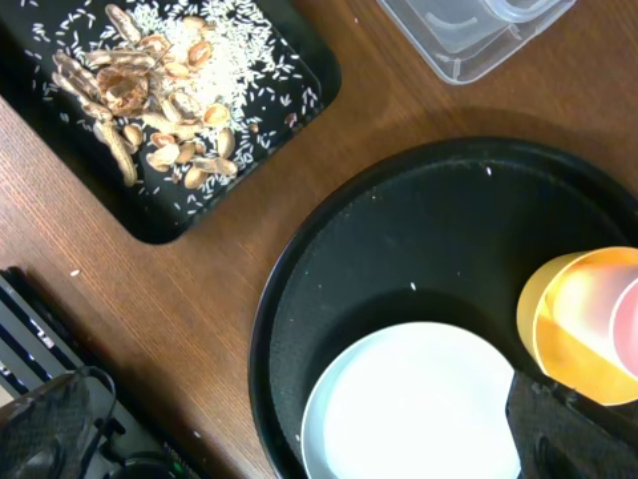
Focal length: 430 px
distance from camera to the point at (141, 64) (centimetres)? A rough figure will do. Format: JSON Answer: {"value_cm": 32}
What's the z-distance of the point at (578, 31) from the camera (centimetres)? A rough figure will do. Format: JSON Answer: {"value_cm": 35}
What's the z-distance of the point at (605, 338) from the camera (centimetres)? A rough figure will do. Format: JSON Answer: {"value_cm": 28}
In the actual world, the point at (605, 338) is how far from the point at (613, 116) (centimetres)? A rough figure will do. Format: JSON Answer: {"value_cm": 19}
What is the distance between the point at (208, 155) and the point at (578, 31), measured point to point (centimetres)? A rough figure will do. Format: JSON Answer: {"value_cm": 31}
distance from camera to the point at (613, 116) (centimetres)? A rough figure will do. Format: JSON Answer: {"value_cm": 36}
